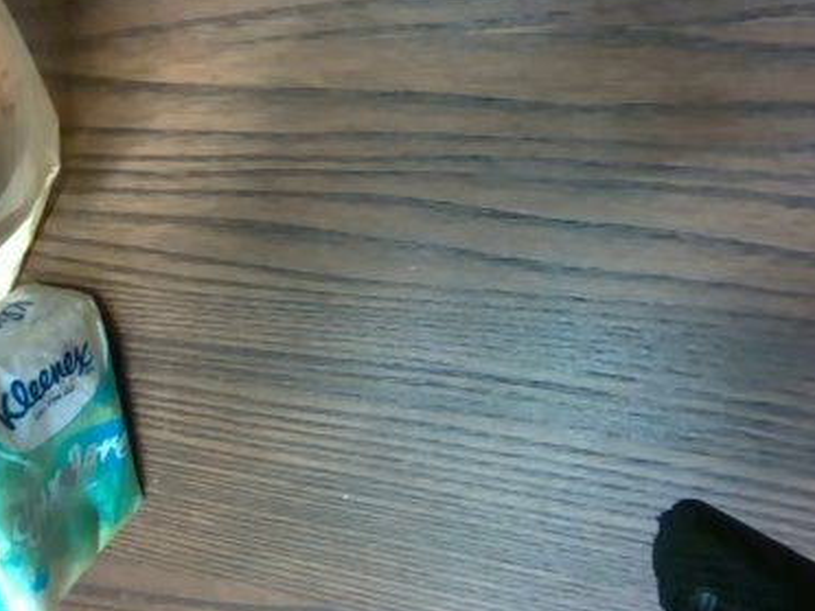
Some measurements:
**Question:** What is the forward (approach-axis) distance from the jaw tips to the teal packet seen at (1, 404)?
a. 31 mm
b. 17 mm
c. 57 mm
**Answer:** c.

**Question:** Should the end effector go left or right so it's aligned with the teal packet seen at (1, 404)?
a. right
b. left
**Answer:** b.

